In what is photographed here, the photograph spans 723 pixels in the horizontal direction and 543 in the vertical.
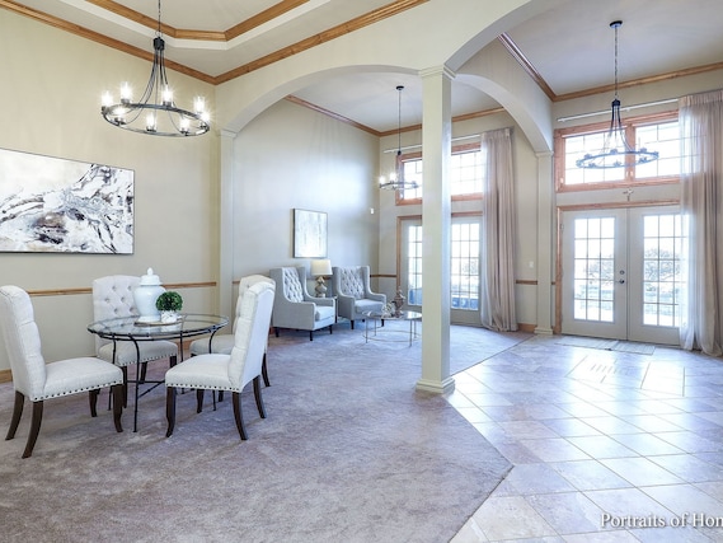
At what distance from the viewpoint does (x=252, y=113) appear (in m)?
5.76

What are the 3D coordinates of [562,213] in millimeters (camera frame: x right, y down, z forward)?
(3244, -949, 7151)

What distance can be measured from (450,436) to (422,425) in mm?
258

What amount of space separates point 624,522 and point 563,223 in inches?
229

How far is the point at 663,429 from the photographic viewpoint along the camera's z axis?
10.5 feet

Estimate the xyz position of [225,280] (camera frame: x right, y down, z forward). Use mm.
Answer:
(-1890, 121, 6004)

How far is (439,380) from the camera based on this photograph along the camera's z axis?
3937mm

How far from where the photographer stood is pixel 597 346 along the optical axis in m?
6.23

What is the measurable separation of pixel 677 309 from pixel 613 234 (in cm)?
135

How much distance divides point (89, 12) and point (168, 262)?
276 cm

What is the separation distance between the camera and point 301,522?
202 centimetres

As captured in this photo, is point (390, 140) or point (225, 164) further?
point (390, 140)

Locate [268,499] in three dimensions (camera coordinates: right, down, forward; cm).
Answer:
(-47, 116, 221)

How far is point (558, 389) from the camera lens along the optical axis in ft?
13.7

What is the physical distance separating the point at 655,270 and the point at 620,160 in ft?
5.62

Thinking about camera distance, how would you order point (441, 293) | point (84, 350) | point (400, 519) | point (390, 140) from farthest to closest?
point (390, 140)
point (84, 350)
point (441, 293)
point (400, 519)

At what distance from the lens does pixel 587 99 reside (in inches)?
271

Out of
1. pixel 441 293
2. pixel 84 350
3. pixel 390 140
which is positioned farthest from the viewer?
pixel 390 140

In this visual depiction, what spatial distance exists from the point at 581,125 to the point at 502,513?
6.57 metres

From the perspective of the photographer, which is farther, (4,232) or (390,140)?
(390,140)

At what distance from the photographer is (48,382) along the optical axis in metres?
2.69

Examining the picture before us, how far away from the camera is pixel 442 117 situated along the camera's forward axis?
3.94 m

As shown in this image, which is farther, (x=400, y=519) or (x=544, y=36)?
(x=544, y=36)
